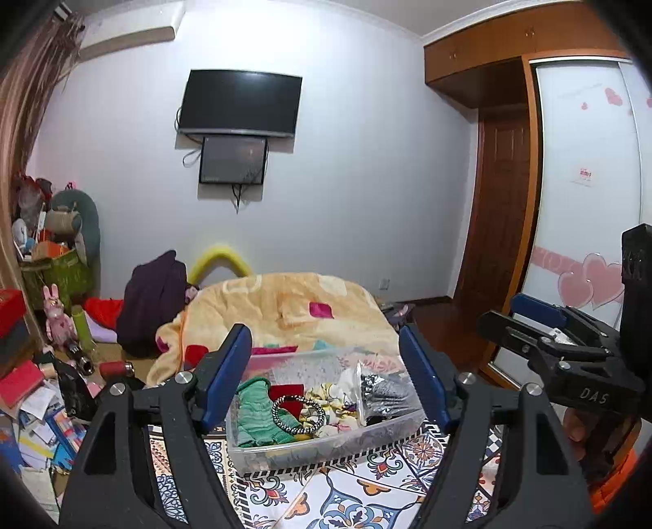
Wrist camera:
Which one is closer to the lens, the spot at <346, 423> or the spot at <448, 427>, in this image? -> spot at <448, 427>
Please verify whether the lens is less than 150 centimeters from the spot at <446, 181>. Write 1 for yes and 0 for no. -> 0
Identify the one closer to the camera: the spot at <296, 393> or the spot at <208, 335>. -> spot at <296, 393>
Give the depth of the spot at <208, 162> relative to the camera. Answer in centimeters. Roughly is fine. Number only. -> 126
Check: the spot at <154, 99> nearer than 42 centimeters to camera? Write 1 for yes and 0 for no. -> 0
